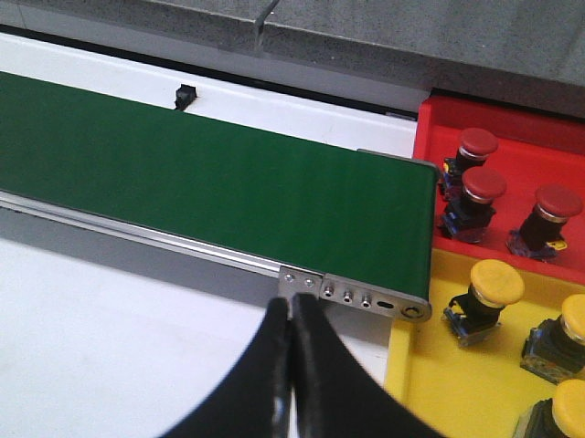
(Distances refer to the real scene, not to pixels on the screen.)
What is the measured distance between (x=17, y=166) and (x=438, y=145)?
1.472ft

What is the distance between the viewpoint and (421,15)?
59.1 centimetres

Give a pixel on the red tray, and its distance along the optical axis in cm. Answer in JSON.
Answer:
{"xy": [523, 146], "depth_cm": 55.8}

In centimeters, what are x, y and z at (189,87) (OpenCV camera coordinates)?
(-13.4, -16.2, 60.3)

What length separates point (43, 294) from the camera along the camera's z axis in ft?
1.27

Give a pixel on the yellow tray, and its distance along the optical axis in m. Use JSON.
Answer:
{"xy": [457, 382], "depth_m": 0.350}

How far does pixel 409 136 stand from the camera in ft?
1.88

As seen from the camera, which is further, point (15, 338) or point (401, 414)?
point (15, 338)

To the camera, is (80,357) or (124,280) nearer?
(80,357)

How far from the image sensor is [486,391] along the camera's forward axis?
346 mm

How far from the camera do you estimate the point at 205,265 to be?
1.357 ft

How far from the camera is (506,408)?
339 mm

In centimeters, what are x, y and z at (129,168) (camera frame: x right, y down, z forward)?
(-14.1, -3.5, 39.6)

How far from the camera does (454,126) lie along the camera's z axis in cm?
57.5

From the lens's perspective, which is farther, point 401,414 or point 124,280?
point 124,280

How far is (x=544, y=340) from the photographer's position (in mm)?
341

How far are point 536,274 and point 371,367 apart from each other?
0.17 m

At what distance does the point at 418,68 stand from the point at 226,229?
1.061ft

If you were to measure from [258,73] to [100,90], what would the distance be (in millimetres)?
211
